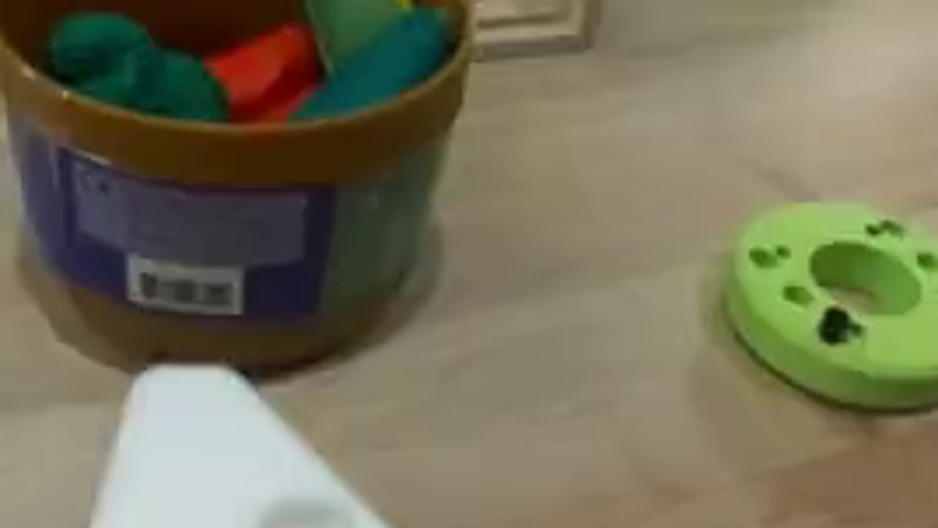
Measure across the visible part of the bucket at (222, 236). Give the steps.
True span ≈ 11.6 cm
Edge pixels: (12, 131), (446, 131)
Span in the image = 446 - 12 = 434 px
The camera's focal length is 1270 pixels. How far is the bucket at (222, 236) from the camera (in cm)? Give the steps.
Depth = focal length * true span / span in the image = 1270 * 11.6 / 434 = 33.9 cm
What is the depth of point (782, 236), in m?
0.442
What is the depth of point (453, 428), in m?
0.379
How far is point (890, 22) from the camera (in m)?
0.624
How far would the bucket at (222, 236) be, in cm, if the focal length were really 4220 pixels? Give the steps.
Depth = focal length * true span / span in the image = 4220 * 11.6 / 434 = 112.8 cm
